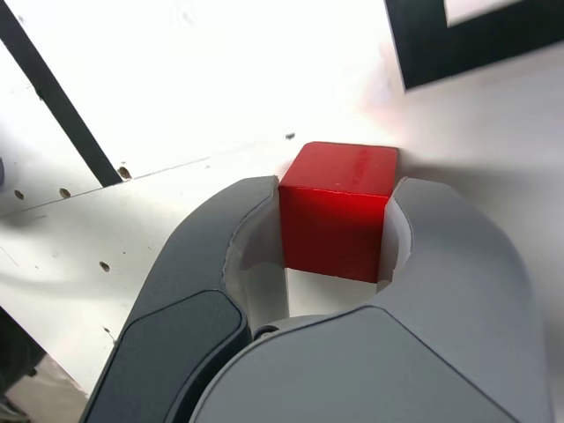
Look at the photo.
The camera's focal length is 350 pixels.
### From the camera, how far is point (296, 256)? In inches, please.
Roughly 5.2 in.

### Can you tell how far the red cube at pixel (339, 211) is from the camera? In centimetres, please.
Roughly 11.6 cm.

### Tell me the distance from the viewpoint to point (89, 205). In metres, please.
Roughly 0.237 m.

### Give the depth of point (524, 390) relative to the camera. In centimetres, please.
Roughly 4.9 cm.

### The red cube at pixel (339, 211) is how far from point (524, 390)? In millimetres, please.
Roughly 74 mm.

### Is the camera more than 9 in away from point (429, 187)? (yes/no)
No.

